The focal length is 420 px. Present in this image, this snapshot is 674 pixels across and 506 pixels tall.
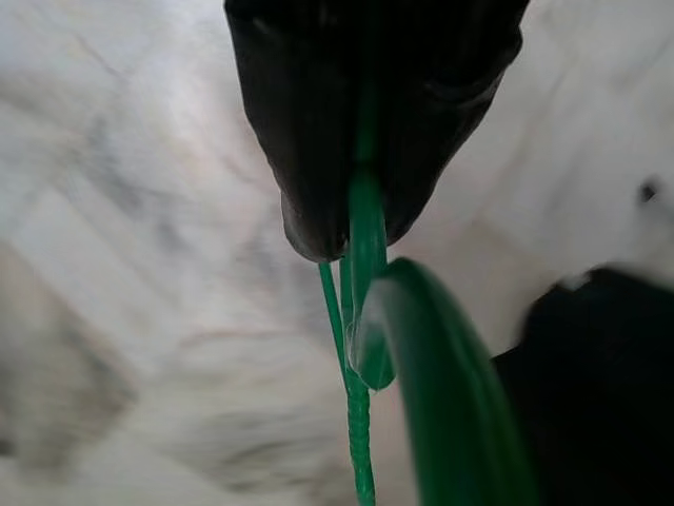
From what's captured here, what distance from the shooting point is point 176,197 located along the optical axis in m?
0.620

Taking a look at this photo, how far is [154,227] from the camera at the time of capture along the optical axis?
626 millimetres

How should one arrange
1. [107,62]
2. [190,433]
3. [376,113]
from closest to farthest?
[376,113], [107,62], [190,433]

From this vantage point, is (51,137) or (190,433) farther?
(190,433)

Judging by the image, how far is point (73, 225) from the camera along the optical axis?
2.044 ft

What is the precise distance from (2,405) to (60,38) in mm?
684

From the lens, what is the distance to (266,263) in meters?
0.644

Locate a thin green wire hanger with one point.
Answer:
[362,315]

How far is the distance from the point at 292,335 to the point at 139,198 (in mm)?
318

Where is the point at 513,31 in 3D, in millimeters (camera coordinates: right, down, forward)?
(28, -36, 66)

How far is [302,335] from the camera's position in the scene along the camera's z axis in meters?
0.694

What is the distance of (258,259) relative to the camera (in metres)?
0.642

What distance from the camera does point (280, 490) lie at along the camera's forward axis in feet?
2.660

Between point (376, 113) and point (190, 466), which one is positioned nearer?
point (376, 113)

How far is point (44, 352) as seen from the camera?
760mm

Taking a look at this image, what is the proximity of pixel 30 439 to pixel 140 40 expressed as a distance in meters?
0.771

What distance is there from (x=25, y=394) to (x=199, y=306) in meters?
0.445

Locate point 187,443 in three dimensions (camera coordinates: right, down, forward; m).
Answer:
(-0.286, 0.353, 0.791)
